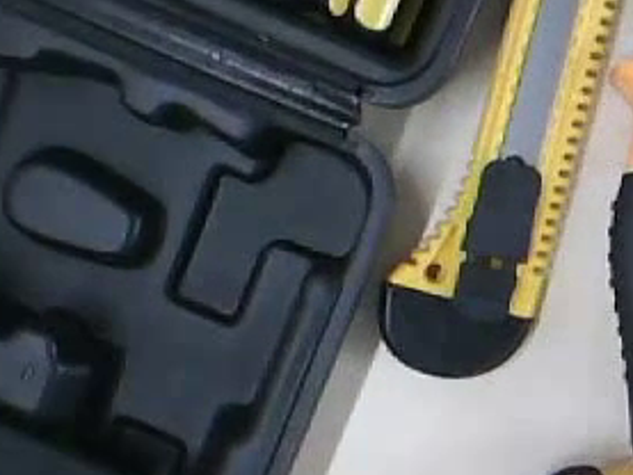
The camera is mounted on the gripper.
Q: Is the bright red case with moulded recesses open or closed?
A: The case is open, but it is black rather than bright red.
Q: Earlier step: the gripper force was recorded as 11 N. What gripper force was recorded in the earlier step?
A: 11 N
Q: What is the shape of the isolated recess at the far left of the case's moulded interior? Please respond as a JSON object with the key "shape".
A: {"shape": "oval"}
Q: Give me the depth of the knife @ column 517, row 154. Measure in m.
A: About 0.265m
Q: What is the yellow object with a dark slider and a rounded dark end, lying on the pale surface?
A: It is a retractable utility knife, also known as a box cutter.
